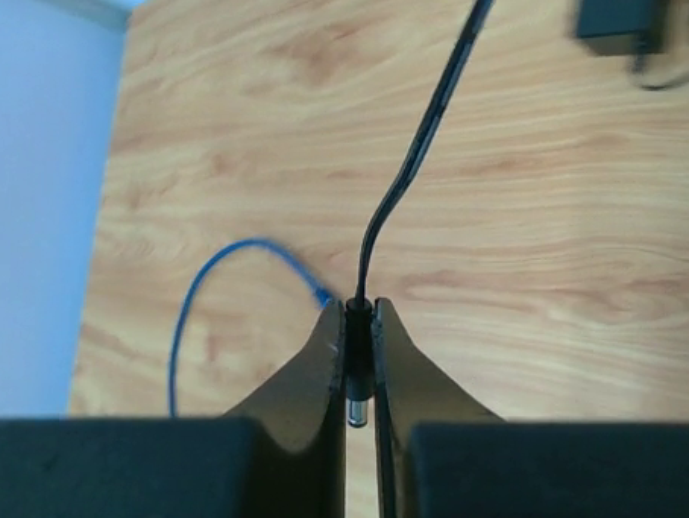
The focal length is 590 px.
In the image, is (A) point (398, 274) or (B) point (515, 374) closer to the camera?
(B) point (515, 374)

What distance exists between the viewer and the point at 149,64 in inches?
29.82

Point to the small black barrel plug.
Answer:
(360, 371)

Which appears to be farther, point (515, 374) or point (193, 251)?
point (193, 251)

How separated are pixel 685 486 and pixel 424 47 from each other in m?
0.426

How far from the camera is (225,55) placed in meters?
0.622

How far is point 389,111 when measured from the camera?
1.444 feet

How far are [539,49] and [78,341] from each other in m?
0.699

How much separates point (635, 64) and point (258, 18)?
1.296 ft

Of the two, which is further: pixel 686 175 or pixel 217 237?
pixel 217 237

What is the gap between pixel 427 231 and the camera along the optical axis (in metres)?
0.401

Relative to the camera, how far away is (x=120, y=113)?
0.802m

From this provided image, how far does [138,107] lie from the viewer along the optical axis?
764 millimetres

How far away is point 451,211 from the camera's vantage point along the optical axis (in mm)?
389

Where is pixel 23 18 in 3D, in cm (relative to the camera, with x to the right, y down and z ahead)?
(-42.7, -32.0, 77.7)

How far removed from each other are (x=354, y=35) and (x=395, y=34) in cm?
4.7

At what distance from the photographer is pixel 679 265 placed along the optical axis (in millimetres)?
285

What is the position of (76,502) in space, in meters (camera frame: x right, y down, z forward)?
(-0.015, 0.013, 0.033)
